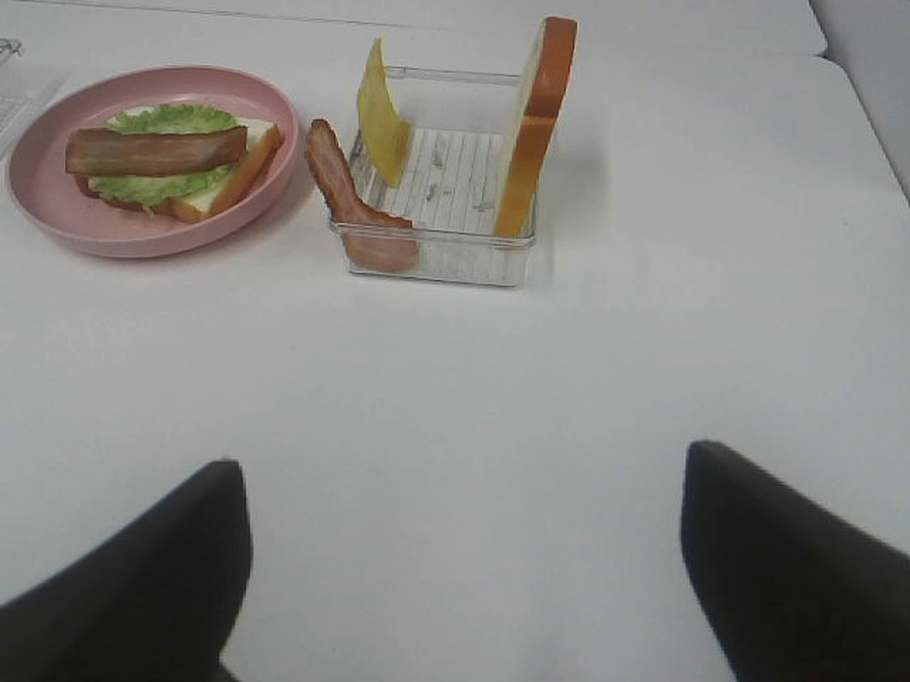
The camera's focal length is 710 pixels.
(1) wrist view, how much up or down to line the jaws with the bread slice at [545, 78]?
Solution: Up 53 millimetres
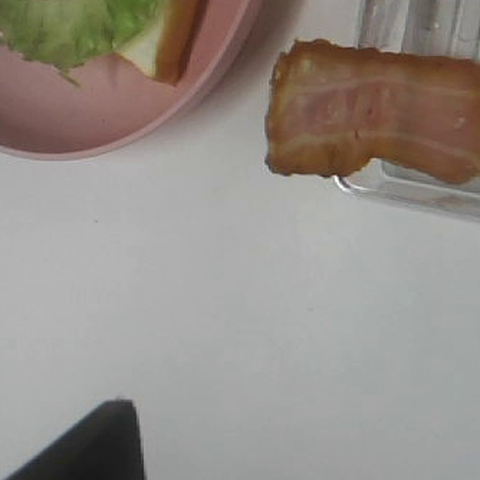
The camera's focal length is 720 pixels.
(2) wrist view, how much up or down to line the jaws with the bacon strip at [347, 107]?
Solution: Up 33 millimetres
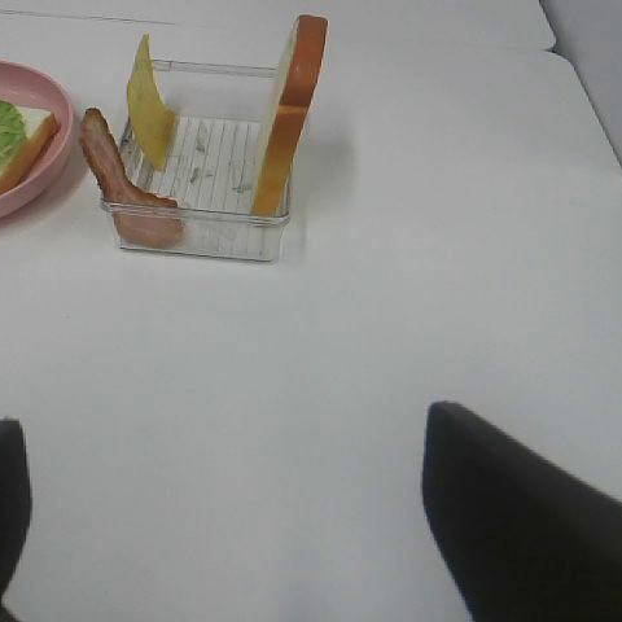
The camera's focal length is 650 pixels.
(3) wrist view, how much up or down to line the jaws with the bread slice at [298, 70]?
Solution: Up 54 millimetres
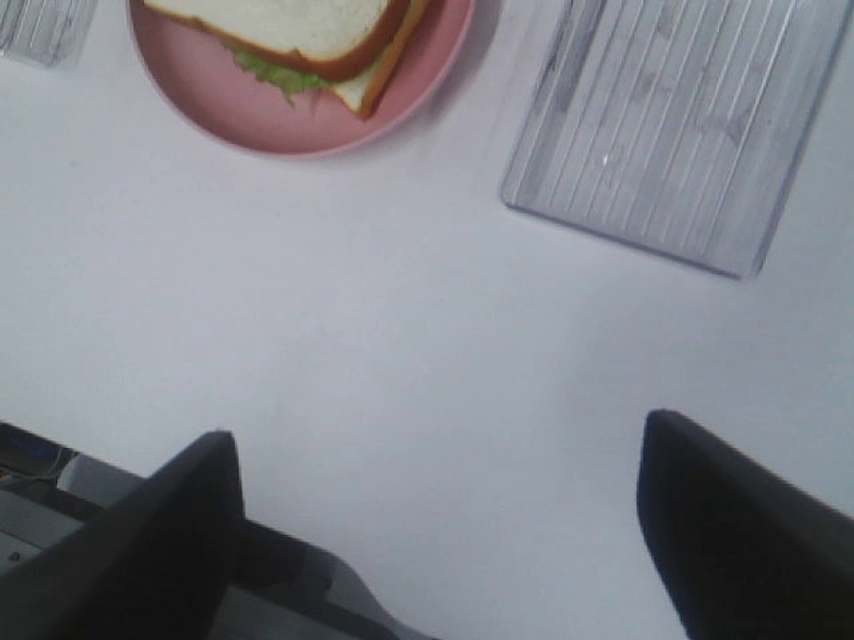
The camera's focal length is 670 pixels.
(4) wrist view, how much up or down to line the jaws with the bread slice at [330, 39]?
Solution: Up 73 millimetres
